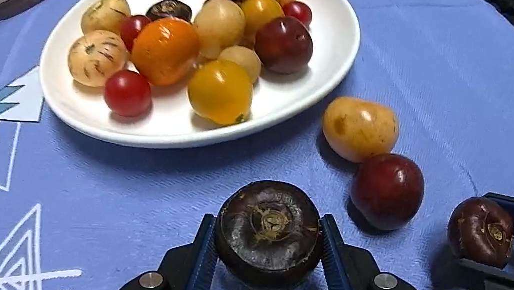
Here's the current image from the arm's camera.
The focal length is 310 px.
Query: Wider than 5.6 centimetres? I mean the dark brown round fruit at (269, 243). Answer in JSON.
Result: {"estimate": false}
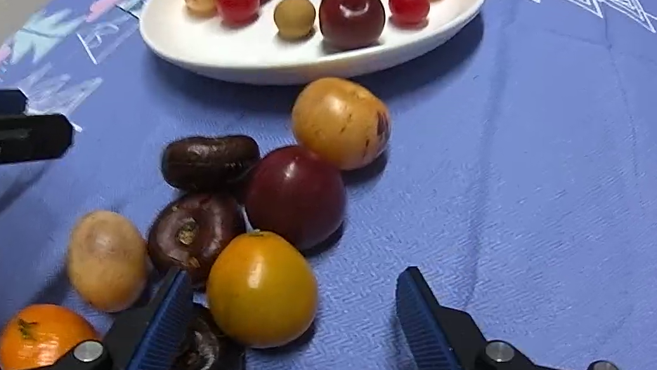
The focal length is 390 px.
Query: Wider than 8.2 centimetres? I mean the orange at (261, 285). Answer in JSON.
Result: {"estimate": false}
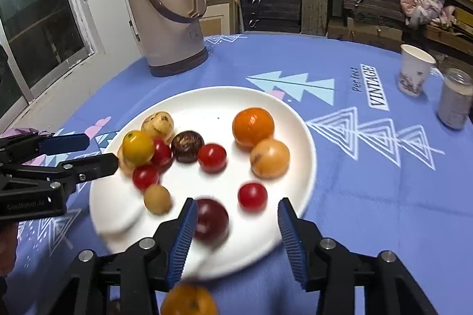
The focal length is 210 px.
Query: Wider than 8.6 centimetres? I mean the small round tan fruit at (269, 156). Answer in JSON.
Result: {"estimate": false}
